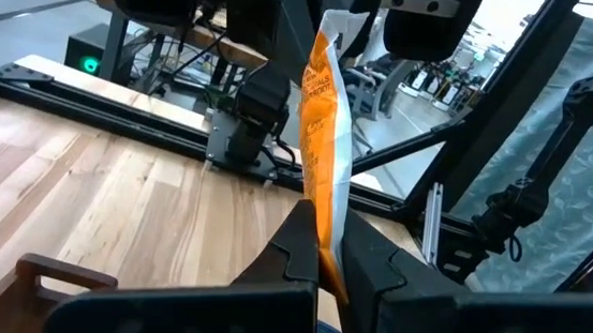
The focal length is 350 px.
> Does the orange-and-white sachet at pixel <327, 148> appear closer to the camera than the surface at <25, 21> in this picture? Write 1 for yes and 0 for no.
1
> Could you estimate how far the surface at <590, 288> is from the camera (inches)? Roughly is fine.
68 in
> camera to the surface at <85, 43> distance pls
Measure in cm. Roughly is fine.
162 cm
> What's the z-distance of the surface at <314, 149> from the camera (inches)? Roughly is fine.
4 in
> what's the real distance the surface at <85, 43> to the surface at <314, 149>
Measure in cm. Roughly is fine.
191 cm
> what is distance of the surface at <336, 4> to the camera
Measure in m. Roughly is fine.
0.15 m
